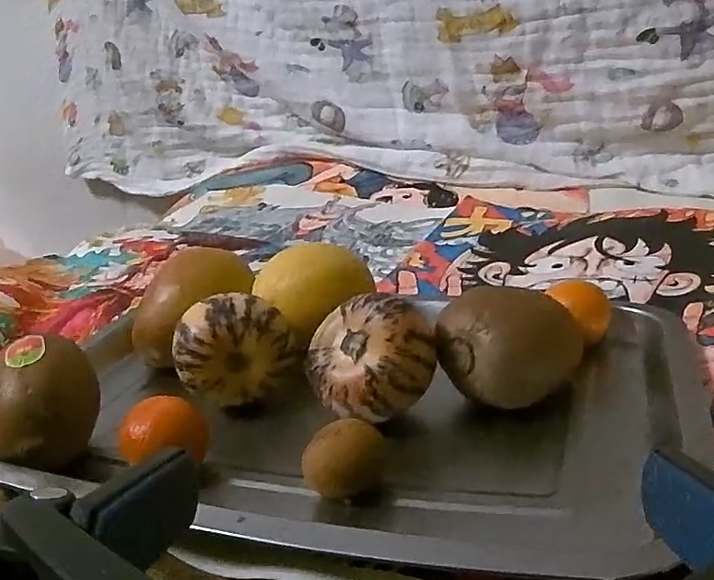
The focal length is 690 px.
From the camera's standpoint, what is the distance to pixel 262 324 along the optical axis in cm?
29.0

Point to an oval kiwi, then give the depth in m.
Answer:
[509, 349], 0.259 m

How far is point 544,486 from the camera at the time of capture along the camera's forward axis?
222 mm

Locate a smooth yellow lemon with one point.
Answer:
[313,284]

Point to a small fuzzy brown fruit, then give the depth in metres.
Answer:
(344, 457), 0.222 metres

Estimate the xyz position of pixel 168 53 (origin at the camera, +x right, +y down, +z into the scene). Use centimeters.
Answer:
(-21.9, -26.7, 73.4)

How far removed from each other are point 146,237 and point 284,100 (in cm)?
22.5

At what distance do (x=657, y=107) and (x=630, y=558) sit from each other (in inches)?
18.07

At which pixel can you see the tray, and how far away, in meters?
(486, 482), 0.230 meters

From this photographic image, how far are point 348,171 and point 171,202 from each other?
0.285m

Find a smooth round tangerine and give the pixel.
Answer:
(164, 429)

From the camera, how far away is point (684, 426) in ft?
0.713

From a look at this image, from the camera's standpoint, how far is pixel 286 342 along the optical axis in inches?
11.66

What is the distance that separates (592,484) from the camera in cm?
21.8

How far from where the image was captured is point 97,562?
0.071 metres

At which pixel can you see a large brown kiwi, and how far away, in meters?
(40,401), 0.244 meters

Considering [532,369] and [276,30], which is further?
[276,30]

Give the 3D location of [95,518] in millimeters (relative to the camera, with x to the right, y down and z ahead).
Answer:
(-39, 34, 93)

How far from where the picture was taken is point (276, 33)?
2.159 ft

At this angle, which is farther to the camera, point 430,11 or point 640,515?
point 430,11

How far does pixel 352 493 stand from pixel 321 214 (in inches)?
14.47

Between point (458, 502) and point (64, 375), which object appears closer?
point (458, 502)

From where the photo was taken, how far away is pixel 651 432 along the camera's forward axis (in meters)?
0.240
